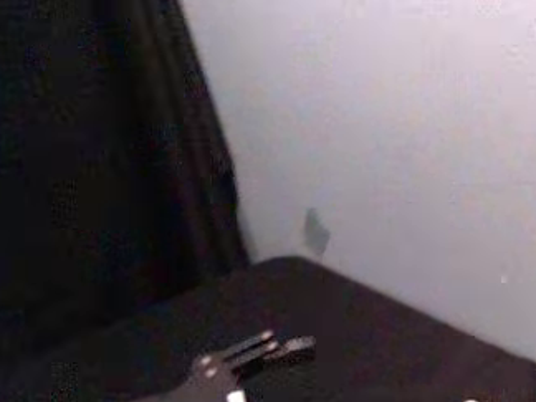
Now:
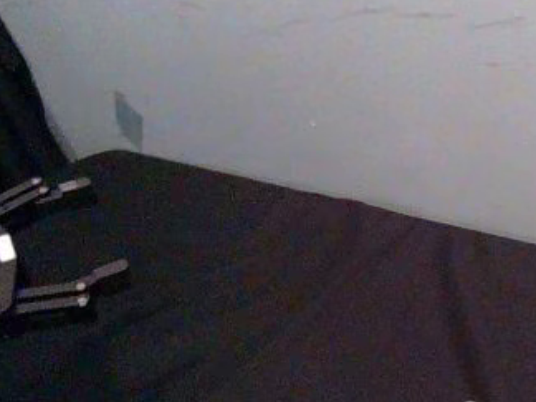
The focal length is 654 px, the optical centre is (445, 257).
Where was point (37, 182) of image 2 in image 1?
[266, 336]
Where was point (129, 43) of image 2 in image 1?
[335, 171]
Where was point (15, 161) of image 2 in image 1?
[205, 249]
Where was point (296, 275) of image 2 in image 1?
out of view
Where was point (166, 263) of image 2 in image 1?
[344, 396]
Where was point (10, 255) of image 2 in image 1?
out of view
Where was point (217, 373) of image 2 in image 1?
out of view
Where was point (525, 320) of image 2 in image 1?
out of view
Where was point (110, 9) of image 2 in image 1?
[324, 139]
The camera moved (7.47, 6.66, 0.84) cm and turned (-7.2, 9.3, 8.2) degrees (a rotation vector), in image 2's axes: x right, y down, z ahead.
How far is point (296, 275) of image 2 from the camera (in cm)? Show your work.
Same point in image 1: out of view, so can't triangulate
Depth by eye ≈ 53.0 cm
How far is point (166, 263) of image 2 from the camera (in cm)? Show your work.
Same point in image 1: (344, 396)
Lens distortion: small
Corrected for the turn = (344, 396) rotated by (7.2, -9.3, -8.2) degrees = (251, 336)
Shift in x = 251 - 166 = 85 px
Pixels from centre = 251 - 445 = -194 px
Depth = (focal length · move right - pixels from centre · move ahead) / shift = (654 · 7.47 - (-194) · 0.84) / 85 = (4885.38 - (-162.96)) / 85 = 5048.34 / 85 = 59.4 cm
